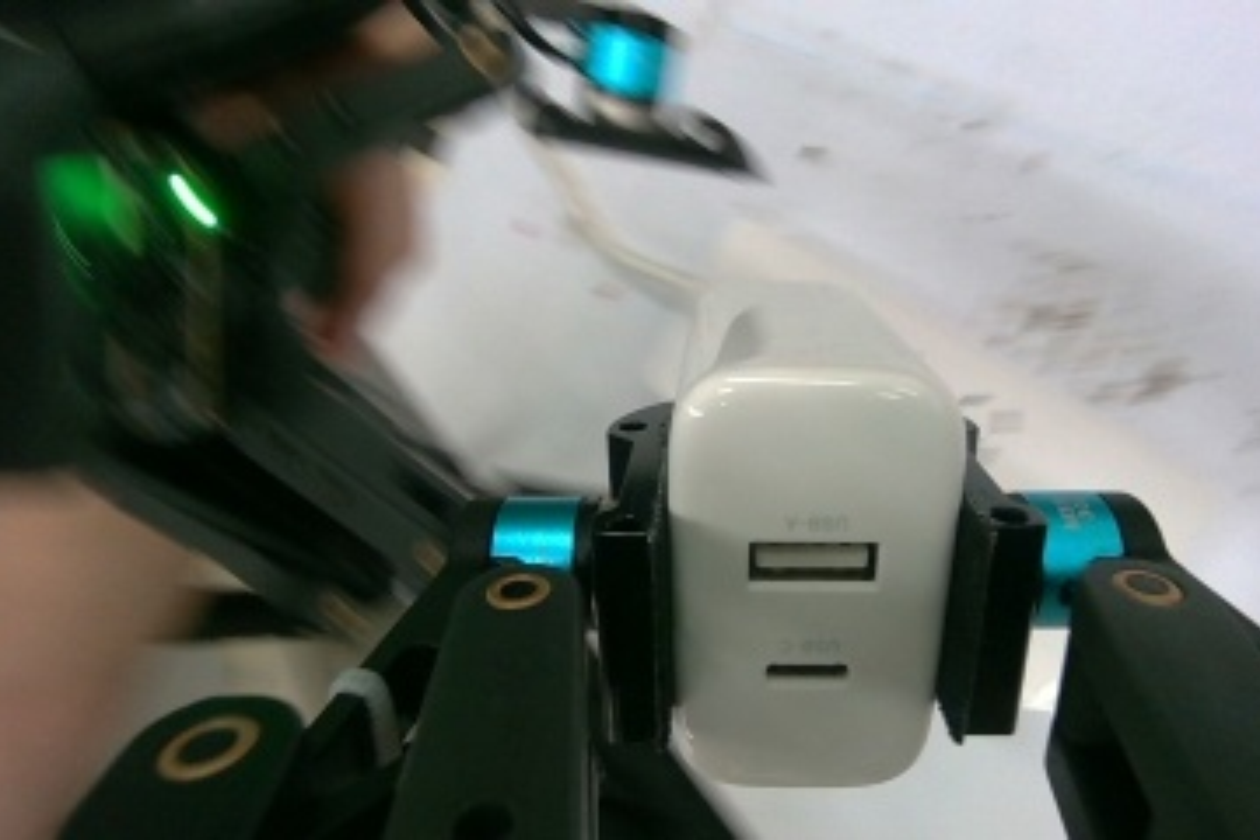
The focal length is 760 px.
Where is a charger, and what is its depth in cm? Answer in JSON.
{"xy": [817, 428], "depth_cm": 7.7}
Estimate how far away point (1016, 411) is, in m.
0.245
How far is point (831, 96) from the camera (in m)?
0.343
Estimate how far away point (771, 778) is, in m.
0.090
